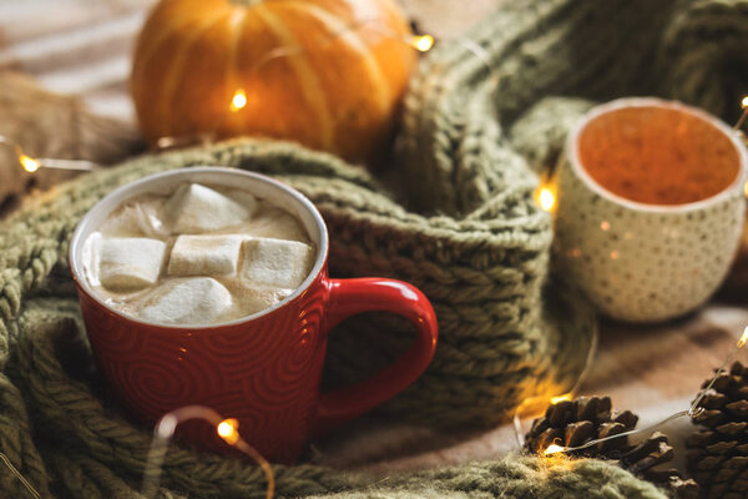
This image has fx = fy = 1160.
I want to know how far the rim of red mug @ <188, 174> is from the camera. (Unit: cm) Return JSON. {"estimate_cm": 42.1}
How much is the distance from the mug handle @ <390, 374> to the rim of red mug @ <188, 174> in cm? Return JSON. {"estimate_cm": 10.5}
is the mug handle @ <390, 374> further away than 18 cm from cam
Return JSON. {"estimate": true}
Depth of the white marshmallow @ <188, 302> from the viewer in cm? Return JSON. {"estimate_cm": 37.3}
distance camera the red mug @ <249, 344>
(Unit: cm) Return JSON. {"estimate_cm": 37.0}
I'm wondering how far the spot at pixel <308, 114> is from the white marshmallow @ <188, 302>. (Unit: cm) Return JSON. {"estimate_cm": 16.7}
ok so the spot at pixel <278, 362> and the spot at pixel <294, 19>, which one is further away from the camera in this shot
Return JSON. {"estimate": "spot at pixel <294, 19>"}
